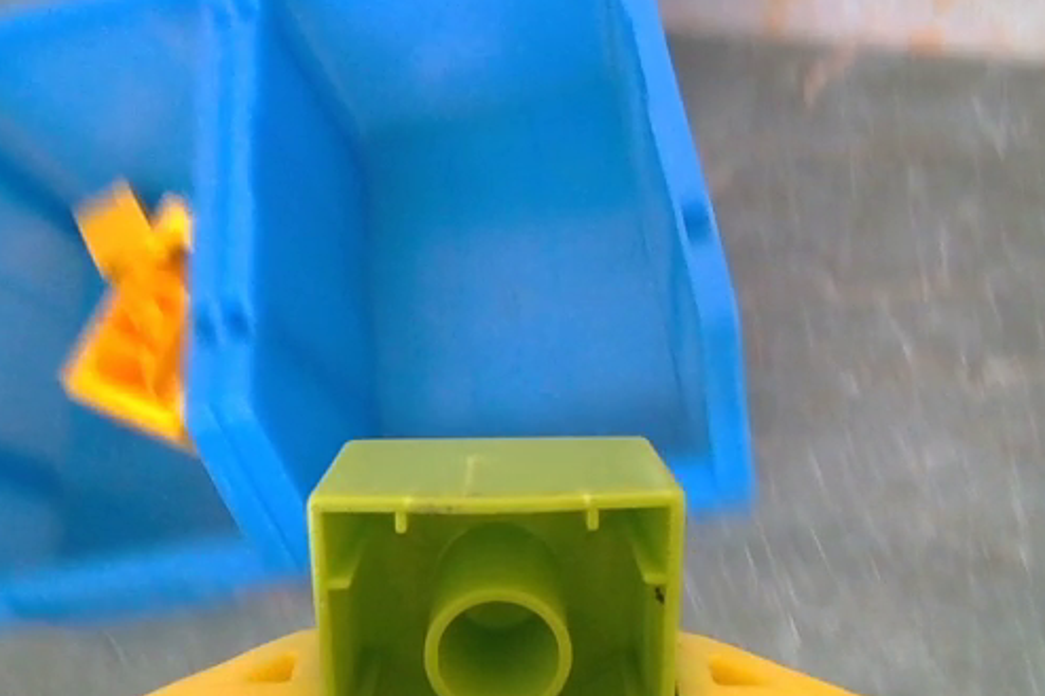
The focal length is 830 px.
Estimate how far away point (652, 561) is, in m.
0.073
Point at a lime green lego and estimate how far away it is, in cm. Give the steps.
Pixel: (498, 574)
Opposite edges: (322, 658), (673, 658)
Span in pixels = 673 - 322 = 351 px
True span: about 3.0 cm
Distance = focal length * true span / span in pixels = 830 * 3.0 / 351 = 7.1 cm
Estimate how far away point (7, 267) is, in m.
0.363
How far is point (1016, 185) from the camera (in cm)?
34.0
